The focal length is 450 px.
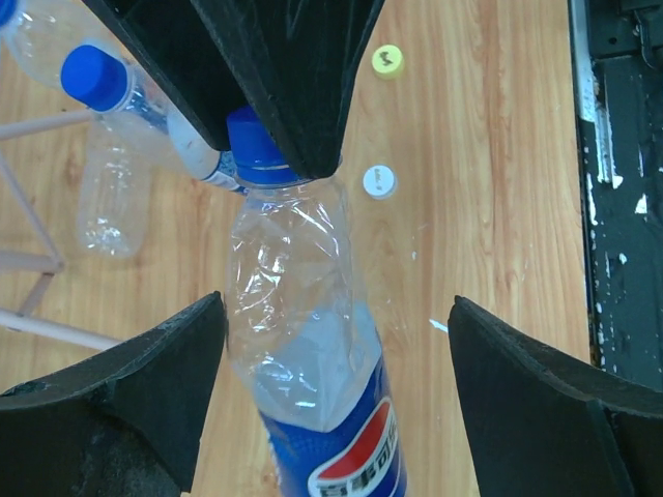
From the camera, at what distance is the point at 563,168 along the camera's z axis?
1.208 feet

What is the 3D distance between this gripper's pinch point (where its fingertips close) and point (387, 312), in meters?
0.258

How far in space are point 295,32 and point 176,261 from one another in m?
0.424

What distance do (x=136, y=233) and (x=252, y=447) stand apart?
24.0cm

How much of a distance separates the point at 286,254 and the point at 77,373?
0.061 metres

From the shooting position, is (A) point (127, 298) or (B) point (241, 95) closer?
(B) point (241, 95)

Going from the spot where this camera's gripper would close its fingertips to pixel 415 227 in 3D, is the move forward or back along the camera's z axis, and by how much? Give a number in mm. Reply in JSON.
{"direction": "forward", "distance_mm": 253}

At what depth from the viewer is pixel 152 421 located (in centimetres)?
9.0

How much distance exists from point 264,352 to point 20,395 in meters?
0.071

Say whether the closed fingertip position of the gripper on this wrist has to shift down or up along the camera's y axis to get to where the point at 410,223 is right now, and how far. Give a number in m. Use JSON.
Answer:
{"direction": "up", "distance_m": 0.042}

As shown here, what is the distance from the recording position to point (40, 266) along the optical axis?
473 mm

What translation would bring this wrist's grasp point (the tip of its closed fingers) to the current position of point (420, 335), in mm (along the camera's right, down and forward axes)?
(76, 57, 239)

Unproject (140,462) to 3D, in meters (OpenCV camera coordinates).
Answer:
(-0.036, 0.040, 0.084)

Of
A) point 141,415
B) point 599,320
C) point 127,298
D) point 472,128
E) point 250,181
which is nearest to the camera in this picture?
point 141,415

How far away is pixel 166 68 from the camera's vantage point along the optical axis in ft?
0.372

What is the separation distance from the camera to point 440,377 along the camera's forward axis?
0.378 metres

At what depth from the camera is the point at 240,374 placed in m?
0.140

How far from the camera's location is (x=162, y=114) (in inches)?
10.84

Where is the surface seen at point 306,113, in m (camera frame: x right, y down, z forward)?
(-0.006, -0.031, 0.104)

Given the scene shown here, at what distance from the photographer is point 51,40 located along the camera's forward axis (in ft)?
1.013

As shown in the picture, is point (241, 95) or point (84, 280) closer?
point (241, 95)

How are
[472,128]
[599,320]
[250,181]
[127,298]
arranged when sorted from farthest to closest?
[127,298]
[472,128]
[599,320]
[250,181]

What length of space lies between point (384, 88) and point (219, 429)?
0.369 m

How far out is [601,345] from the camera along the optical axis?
0.343m

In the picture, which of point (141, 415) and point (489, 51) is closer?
point (141, 415)

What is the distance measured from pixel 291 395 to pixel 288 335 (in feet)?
0.061

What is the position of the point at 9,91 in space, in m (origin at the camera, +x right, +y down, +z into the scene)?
(-0.432, -0.211, 0.607)
